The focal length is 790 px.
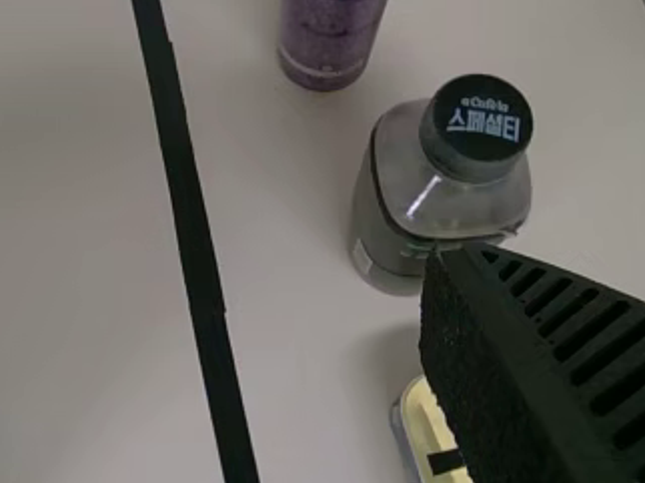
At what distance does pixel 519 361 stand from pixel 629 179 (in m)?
0.434

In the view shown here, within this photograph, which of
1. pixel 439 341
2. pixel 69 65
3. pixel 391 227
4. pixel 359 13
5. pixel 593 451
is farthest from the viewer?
pixel 69 65

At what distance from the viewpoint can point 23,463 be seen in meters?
0.406

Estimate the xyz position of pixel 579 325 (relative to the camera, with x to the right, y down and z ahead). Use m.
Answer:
(0.029, 0.010, 0.095)

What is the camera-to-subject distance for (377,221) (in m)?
0.364

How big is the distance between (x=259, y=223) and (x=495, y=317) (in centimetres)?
36.7

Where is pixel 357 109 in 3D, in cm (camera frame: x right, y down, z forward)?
(2.0, -8.1, 48.9)

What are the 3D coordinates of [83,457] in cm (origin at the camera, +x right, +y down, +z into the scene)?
(-12.8, 11.6, 41.1)

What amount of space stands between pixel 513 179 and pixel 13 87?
0.312m

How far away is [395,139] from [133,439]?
21.3cm

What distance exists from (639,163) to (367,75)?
16.9cm

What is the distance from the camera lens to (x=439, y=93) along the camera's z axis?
30.9 cm

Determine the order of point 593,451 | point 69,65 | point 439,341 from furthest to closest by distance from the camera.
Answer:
point 69,65 → point 439,341 → point 593,451

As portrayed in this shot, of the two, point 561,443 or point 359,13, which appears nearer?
point 561,443

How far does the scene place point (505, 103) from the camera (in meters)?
0.309

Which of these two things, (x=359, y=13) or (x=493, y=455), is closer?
(x=493, y=455)

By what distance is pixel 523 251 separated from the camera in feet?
1.541

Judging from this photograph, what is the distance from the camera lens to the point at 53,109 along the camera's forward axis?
0.470 meters

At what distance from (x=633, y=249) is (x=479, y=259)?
39.8cm

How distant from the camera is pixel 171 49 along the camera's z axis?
490mm

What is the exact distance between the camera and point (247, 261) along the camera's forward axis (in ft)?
1.484

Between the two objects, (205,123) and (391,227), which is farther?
(205,123)

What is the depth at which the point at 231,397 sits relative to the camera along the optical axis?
42.9 centimetres
